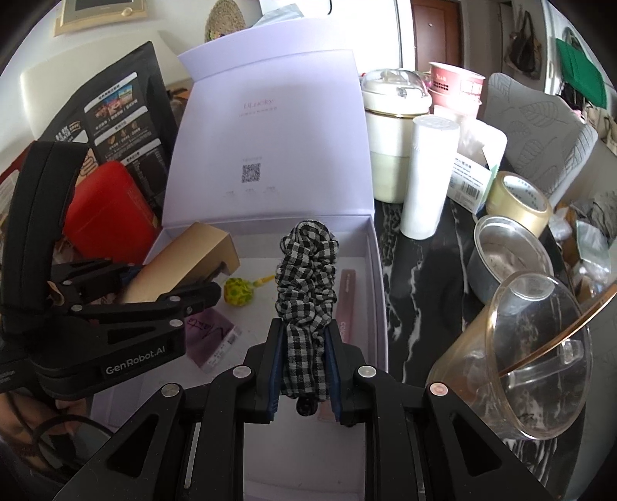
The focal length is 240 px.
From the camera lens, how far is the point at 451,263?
8.64 inches

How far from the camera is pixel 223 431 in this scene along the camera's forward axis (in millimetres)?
50

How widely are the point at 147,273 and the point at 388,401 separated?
0.17m

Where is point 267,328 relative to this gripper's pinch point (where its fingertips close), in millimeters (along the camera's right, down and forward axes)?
(-32, 21, 74)

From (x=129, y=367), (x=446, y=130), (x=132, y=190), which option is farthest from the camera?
(x=132, y=190)

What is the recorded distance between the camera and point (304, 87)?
0.681 ft

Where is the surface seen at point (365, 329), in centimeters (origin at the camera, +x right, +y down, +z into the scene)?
(5.2, 5.5, 18.7)

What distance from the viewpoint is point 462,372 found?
91 mm

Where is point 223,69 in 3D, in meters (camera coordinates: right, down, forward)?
(-0.109, -0.264, 0.230)

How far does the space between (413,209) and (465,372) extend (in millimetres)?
177

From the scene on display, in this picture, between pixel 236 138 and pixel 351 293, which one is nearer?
pixel 351 293

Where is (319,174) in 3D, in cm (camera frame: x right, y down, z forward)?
(1.4, -7.8, 20.0)

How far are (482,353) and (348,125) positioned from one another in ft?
0.69

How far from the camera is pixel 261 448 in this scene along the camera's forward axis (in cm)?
13.9

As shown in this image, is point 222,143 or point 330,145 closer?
point 330,145

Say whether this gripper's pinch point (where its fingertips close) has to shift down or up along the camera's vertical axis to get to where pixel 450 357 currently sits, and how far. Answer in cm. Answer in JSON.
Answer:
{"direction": "down", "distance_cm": 2.1}

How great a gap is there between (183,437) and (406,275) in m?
0.22

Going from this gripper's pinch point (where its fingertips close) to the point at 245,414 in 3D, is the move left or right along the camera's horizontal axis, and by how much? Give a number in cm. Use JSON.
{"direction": "left", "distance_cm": 2.0}

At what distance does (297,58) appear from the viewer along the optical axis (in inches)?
8.34

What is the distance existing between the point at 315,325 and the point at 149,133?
0.29 meters

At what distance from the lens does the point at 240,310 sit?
0.22 meters

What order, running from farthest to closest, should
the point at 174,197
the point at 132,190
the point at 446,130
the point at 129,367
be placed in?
the point at 174,197 > the point at 132,190 > the point at 446,130 > the point at 129,367

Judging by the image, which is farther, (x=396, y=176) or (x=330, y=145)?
(x=396, y=176)

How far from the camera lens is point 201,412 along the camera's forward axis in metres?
0.06

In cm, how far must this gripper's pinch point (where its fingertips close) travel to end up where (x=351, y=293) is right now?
7.5

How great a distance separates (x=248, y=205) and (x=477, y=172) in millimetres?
270

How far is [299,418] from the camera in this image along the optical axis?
152mm
